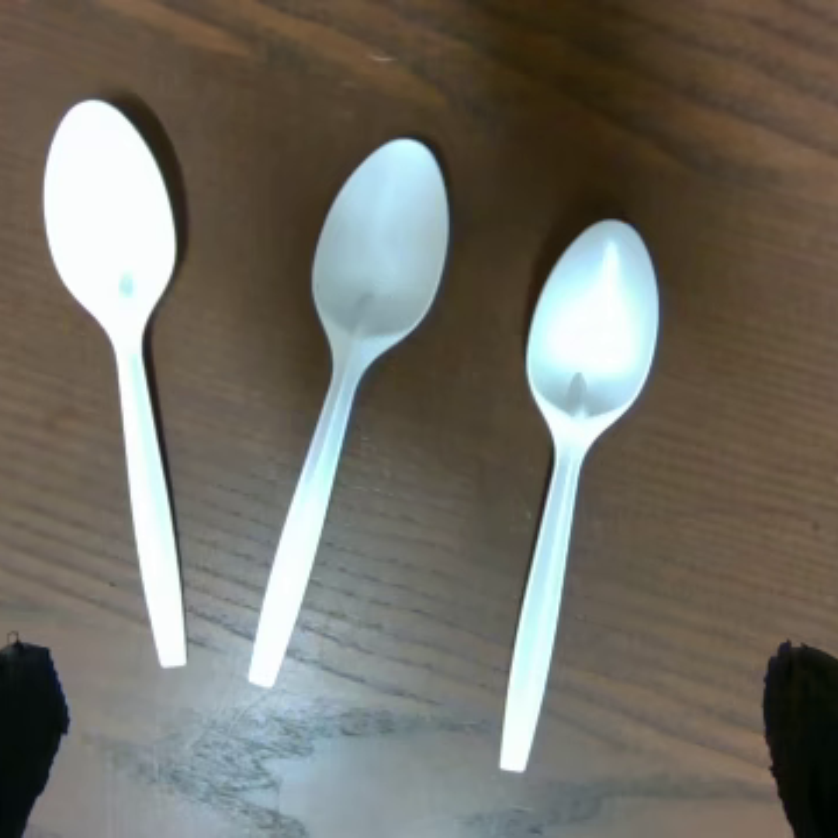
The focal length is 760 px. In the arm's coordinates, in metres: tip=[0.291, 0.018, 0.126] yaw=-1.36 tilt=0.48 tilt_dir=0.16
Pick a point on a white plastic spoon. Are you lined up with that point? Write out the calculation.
White plastic spoon: at (105, 199)
Going straight down, the gripper lands at: (387, 538)
Gap right in the picture ≈ -0.084 m
Gap up in the picture ≈ 0.100 m
Picture right, in the arm's axes = (cos(yaw), sin(yaw)) = (cos(-1.36), sin(-1.36)) = (0.209, -0.978)
Picture up, in the arm's axes = (-sin(yaw), cos(yaw)) = (0.978, 0.209)
Move = gap right · picture right + gap up · picture up = -0.084 · (0.209, -0.978) + 0.100 · (0.978, 0.209) = (0.080, 0.103) m
Goal = tip + move = (0.291, 0.018) + (0.080, 0.103) = (0.371, 0.121) m
Length of the move = √(0.080² + 0.103²) = 0.130 m
Lined up (within 0.02 m)? 0.130 ≥ 0.02, so no
